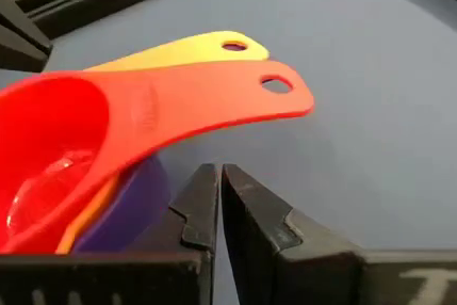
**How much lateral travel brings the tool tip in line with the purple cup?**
27 mm left

